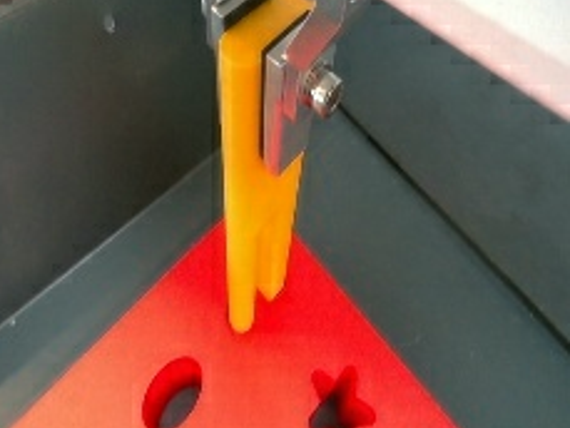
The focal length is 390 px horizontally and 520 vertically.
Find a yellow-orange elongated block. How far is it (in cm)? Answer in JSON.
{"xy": [260, 205], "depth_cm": 16.6}
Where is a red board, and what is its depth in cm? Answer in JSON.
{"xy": [262, 391], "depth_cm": 22.0}
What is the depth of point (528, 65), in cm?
6.1
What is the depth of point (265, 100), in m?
0.122
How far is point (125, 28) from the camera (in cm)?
26.3
